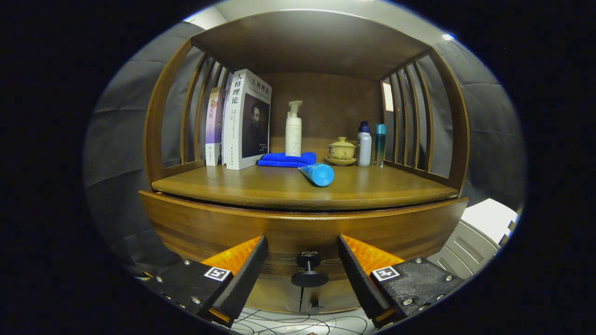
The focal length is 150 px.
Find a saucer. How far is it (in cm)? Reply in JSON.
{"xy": [341, 163], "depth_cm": 37.7}
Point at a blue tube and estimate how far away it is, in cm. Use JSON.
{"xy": [318, 174], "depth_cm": 20.9}
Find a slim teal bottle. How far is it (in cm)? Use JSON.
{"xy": [380, 144], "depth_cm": 39.2}
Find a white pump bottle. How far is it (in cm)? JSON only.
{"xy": [293, 130], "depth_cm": 37.7}
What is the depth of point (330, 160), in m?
0.392
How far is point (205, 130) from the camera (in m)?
0.315
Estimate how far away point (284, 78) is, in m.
0.430
